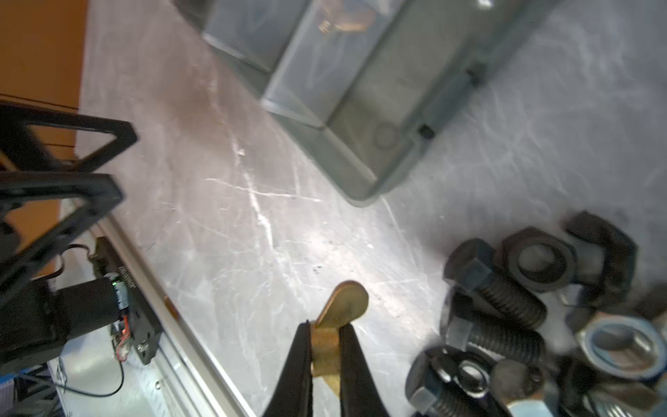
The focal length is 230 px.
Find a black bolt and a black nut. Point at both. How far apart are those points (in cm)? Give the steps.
Black bolt: at (469, 268), depth ≈ 10.7 cm
Black nut: at (554, 277), depth ≈ 10.1 cm
Gap in the image plane ≈ 3.3 cm
Depth gap = 10.7 - 10.1 = 0.6 cm
Straight-line distance = sqrt(gap in the image plane^2 + depth gap^2) = sqrt(3.3^2 + 0.6^2) = 3.4 cm
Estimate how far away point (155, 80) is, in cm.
27.4
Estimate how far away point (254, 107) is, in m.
0.198
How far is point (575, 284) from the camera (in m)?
0.100
